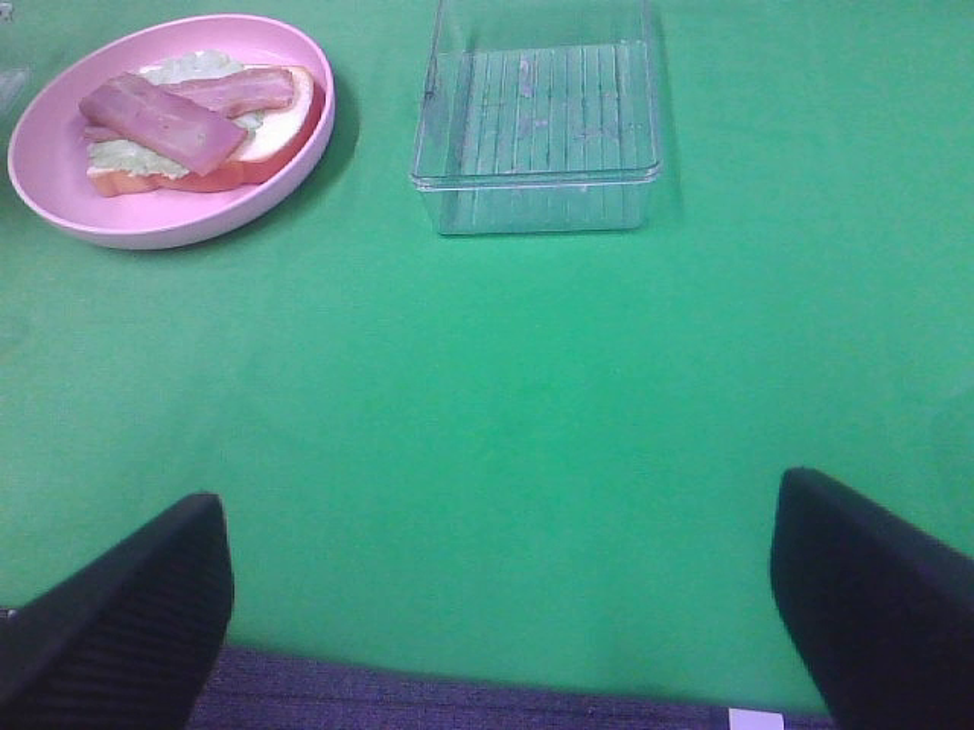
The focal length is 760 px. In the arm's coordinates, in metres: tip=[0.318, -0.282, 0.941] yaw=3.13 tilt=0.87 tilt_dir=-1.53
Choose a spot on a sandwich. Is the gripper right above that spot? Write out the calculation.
Sandwich: pixel (184, 131)
Going straight down, the gripper lands at: (508, 671)
Error right in the image ≈ -0.193 m
Error up in the image ≈ 0.311 m
Image right, in the arm's axes = (cos(yaw), sin(yaw)) = (cos(3.13), sin(3.13)) = (-1.000, 0.012)
Image up, in the arm's axes = (-sin(yaw), cos(yaw)) = (-0.012, -1.000)
Move = error right × image right + error up × image up = -0.193 × (-1.000, 0.012) + 0.311 × (-0.012, -1.000) = (0.189, -0.313) m
Target = tip + move = (0.318, -0.282) + (0.189, -0.313) = (0.507, -0.595) m
Distance to move = √(0.189² + (-0.313)²) = 0.366 m
Lined up (within 0.02 m)? 0.366 ≥ 0.02, so no
